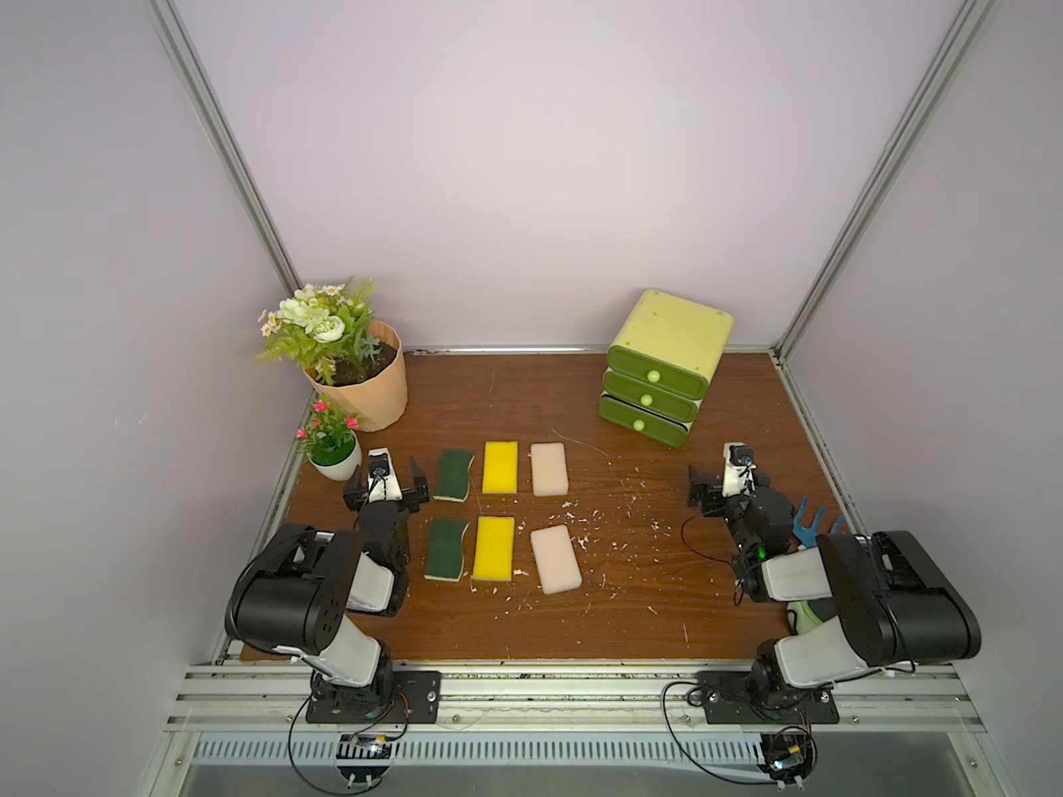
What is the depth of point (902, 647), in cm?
43.7
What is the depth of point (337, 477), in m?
0.982
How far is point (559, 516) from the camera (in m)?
0.950
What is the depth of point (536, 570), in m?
0.867
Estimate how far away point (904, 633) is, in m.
0.438
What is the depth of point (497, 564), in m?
0.874
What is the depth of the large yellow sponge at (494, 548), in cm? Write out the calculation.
Opposite edges: (494, 516), (494, 580)
Physical size ~ 11.5 cm
Size in pixels = 580 - 516 = 64 px
Focal length ~ 480 px
Depth = focal length * physical size / size in pixels = 480 * 11.5 / 64 = 86.2 cm
